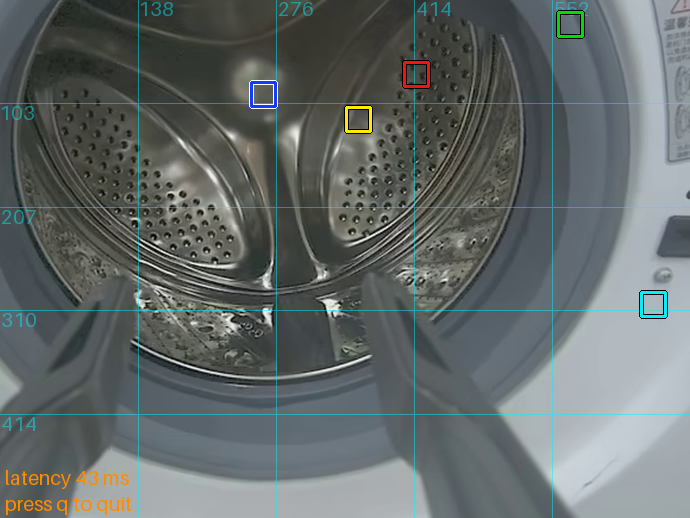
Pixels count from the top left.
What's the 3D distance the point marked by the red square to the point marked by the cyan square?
Around 413 mm.
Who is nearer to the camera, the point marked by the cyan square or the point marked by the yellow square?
The point marked by the cyan square.
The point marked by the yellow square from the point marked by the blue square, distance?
Around 114 mm.
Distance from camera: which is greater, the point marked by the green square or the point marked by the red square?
The point marked by the red square.
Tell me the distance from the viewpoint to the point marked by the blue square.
Around 638 mm.
